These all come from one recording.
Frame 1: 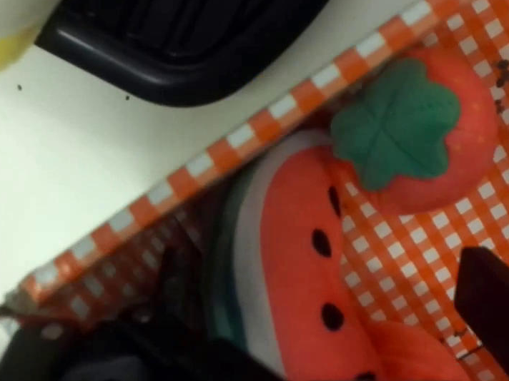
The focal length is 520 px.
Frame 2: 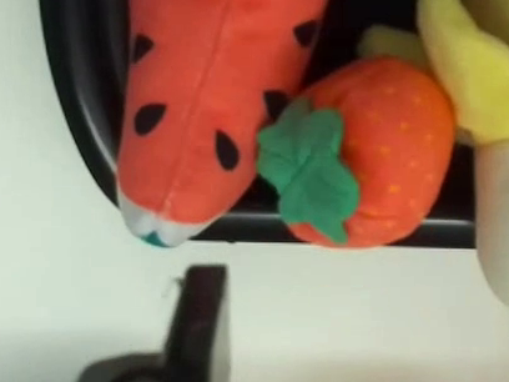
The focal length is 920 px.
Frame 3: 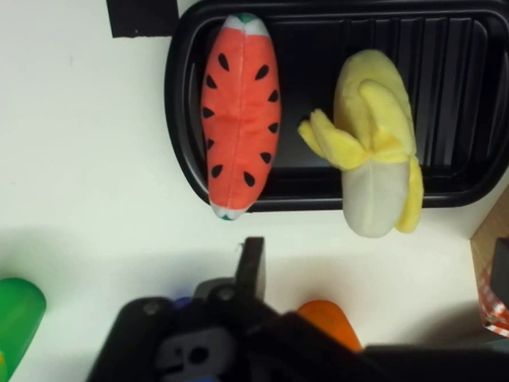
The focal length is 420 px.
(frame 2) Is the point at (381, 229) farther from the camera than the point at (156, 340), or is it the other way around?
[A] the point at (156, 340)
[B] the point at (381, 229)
[A]
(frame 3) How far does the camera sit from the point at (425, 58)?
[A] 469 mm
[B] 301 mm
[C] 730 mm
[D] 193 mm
[B]
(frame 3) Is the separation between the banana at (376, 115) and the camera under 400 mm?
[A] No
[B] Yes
[B]
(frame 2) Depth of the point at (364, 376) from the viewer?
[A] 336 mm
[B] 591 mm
[A]
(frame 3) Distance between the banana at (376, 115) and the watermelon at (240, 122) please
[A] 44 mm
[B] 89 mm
[B]
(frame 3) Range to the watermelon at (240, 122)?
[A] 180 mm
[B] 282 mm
[B]
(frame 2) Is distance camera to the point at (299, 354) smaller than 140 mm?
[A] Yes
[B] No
[B]
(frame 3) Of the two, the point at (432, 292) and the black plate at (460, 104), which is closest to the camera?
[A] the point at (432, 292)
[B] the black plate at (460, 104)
[B]
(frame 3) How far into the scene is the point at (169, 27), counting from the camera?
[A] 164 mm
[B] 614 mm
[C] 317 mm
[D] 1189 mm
[C]
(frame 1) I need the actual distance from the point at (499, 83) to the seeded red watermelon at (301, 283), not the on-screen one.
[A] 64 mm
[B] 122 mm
[B]
